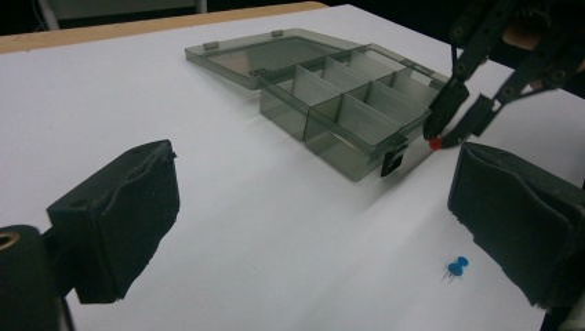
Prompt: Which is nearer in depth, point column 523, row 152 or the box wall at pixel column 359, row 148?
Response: That would be the box wall at pixel column 359, row 148.

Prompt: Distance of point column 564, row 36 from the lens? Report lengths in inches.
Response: That's 6.2 in.

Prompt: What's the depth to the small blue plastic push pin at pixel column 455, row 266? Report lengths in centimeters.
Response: Roughly 20.2 cm.

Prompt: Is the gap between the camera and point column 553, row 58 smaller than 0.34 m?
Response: Yes

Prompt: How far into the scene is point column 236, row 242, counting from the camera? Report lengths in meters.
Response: It's about 0.195 m away.

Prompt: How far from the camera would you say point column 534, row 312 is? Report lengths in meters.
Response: 0.192 m, roughly.

